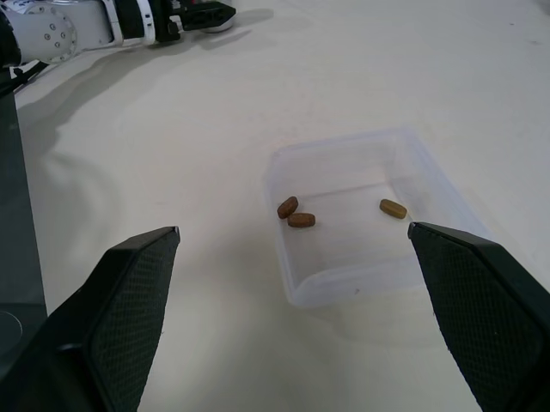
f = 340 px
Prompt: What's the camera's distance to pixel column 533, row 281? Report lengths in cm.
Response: about 6.4 centimeters

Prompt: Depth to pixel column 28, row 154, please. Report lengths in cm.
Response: about 32.2 centimeters

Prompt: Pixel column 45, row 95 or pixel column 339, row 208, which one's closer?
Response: pixel column 339, row 208

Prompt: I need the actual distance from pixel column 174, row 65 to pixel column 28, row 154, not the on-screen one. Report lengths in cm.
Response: about 19.2 centimeters

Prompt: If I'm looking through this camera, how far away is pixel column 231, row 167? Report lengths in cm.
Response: about 29.1 centimeters

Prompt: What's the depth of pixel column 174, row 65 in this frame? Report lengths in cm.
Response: about 41.7 centimeters

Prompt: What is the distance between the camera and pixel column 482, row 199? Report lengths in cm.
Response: about 24.7 centimeters

